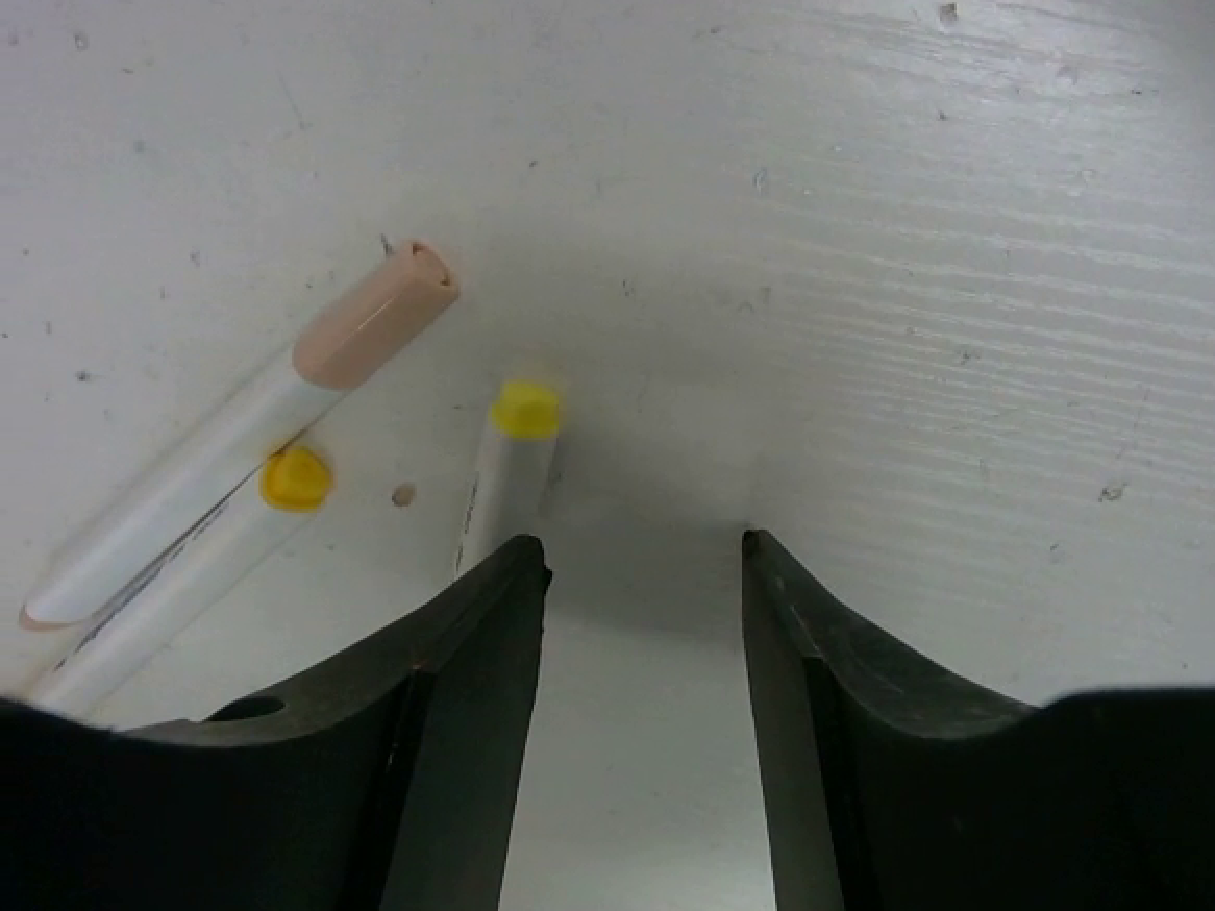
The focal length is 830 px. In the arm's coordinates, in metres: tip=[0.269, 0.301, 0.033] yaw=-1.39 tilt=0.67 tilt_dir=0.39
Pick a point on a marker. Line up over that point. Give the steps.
Marker: at (367, 324)
Going straight down, the gripper lands at: (647, 540)
Error right in the picture ≈ -0.050 m
Error up in the picture ≈ 0.041 m
Picture right, in the arm's axes = (cos(yaw), sin(yaw)) = (cos(-1.39), sin(-1.39)) = (0.180, -0.984)
Picture up, in the arm's axes = (-sin(yaw), cos(yaw)) = (0.984, 0.180)
Move = error right * picture right + error up * picture up = -0.050 * (0.180, -0.984) + 0.041 * (0.984, 0.180) = (0.031, 0.057) m
New position = tip + move = (0.269, 0.301) + (0.031, 0.057) = (0.300, 0.358) m
Length of the move = sqrt(0.031^2 + 0.057^2) = 0.065 m
Lined up to begin with (within 0.02 m)? 0.065 >= 0.02, so no
